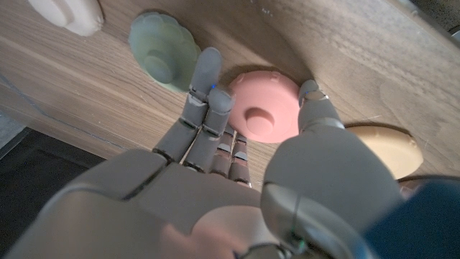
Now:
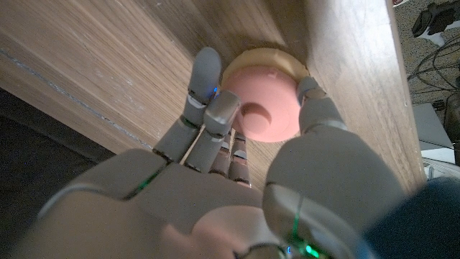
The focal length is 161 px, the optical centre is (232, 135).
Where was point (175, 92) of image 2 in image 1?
[256, 159]
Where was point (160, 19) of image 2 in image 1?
hidden
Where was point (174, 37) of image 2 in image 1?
hidden
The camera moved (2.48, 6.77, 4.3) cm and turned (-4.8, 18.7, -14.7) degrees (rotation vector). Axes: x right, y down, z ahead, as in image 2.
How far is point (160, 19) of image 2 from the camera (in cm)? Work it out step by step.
In image 1: hidden, so can't triangulate
Estimated depth ≈ 15.2 cm
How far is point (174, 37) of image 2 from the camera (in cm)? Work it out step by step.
In image 1: hidden, so can't triangulate
Estimated depth ≈ 16.1 cm
